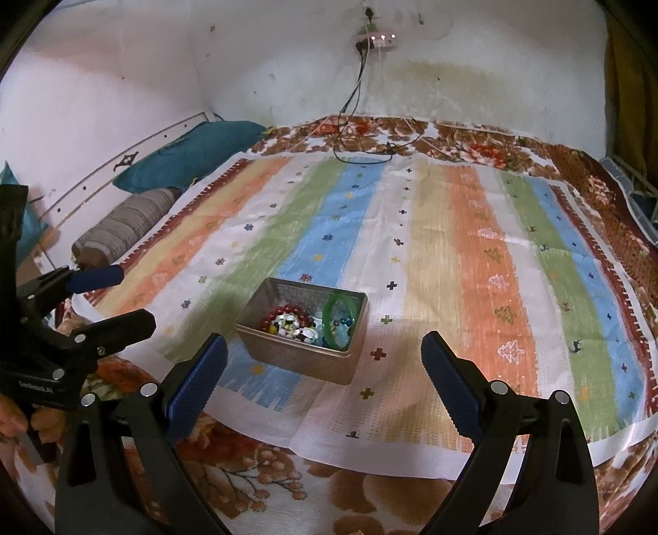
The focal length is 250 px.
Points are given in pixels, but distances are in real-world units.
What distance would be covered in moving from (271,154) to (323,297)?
83.2cm

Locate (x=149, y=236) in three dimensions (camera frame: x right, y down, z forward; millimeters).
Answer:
(-549, -100, 629)

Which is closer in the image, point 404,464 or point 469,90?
point 404,464

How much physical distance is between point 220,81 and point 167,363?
140.0 centimetres

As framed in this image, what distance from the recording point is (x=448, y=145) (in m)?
0.787

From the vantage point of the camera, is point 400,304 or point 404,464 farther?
point 400,304

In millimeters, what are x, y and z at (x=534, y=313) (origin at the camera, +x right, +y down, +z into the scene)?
(326, 71, 298)

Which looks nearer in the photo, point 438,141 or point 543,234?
point 543,234

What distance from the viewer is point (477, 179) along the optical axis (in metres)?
0.633

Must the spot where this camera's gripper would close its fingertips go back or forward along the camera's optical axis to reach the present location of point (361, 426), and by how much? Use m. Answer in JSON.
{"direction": "forward", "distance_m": 0.094}

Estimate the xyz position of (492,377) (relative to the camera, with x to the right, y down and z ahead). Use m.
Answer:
(0.204, 0.135, 0.247)

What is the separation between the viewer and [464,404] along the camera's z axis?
7.0 cm

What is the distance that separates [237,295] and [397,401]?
0.966ft

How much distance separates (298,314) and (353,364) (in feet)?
0.401

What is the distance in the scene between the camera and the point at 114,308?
401 mm

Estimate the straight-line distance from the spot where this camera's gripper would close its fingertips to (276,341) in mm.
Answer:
152

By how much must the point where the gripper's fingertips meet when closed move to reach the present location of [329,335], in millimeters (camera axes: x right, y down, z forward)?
(0, 52, 201)

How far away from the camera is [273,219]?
22.63 inches

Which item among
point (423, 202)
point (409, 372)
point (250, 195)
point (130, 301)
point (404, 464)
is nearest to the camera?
point (404, 464)

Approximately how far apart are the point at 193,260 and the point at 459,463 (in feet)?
1.866

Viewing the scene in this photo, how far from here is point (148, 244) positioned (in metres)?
0.578

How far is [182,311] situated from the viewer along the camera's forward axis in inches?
15.12

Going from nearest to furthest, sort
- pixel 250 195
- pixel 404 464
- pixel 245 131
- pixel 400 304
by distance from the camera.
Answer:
pixel 404 464 < pixel 400 304 < pixel 250 195 < pixel 245 131

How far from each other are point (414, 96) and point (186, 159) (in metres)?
0.959

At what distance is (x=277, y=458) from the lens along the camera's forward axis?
18.3cm

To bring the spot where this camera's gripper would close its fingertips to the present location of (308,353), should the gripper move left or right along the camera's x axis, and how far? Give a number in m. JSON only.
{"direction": "left", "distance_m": 0.022}

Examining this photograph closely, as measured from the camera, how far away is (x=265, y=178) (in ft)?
2.514
